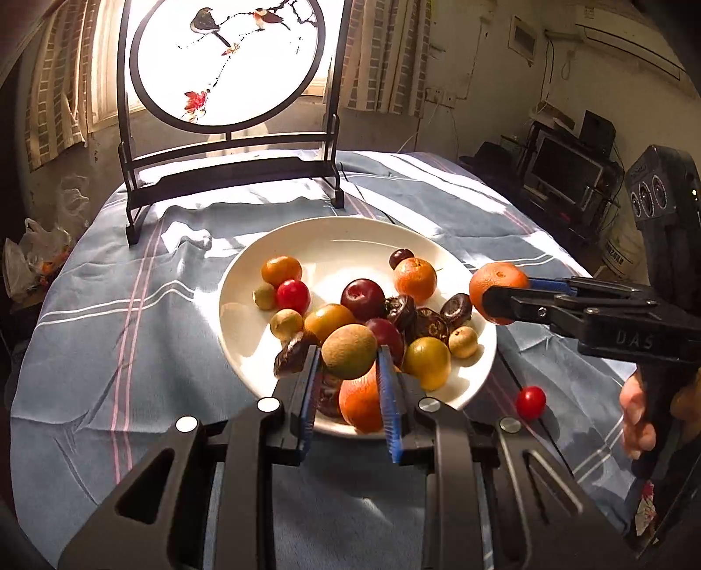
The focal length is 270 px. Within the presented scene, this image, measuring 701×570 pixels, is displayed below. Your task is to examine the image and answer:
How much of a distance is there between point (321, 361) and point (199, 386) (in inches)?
4.66

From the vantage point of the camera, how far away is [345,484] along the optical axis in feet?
0.48

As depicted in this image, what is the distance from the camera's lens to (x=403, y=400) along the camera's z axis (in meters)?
0.08

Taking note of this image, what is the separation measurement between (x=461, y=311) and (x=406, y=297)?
5.8 cm

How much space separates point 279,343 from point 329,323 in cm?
5.0

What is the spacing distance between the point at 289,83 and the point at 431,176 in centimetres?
42.0

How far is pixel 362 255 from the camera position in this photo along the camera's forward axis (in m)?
0.31

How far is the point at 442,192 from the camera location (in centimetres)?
54.3

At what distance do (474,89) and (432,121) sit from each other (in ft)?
1.18

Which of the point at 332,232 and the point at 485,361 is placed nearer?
the point at 485,361

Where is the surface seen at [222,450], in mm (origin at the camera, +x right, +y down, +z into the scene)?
(-37, 48, 63)

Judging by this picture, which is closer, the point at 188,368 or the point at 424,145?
the point at 188,368

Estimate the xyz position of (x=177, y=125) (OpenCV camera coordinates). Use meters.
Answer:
(-0.245, -0.233, 0.277)

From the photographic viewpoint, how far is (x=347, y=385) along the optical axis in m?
0.14

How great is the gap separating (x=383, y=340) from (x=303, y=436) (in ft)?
0.41

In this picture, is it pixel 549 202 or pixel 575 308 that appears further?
pixel 549 202

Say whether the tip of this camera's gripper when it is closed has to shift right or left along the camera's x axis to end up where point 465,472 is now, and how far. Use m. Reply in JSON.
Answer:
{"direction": "right", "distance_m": 0.028}

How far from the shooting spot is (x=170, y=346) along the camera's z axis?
18.6cm

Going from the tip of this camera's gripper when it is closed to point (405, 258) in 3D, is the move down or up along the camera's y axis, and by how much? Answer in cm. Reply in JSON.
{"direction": "up", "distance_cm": 6.8}

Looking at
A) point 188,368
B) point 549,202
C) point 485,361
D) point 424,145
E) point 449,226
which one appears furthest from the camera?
point 424,145

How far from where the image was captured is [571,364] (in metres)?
0.23

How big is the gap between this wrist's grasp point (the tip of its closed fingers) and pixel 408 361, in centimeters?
7.7

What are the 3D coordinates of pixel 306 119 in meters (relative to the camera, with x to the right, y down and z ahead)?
(-0.169, -0.693, 0.949)

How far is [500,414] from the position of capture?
0.19 meters

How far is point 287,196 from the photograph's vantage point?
44.0 centimetres

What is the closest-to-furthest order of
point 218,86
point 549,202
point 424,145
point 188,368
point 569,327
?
point 569,327 → point 188,368 → point 218,86 → point 549,202 → point 424,145

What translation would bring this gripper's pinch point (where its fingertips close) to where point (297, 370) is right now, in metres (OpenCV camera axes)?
(-0.033, 0.020, 0.041)
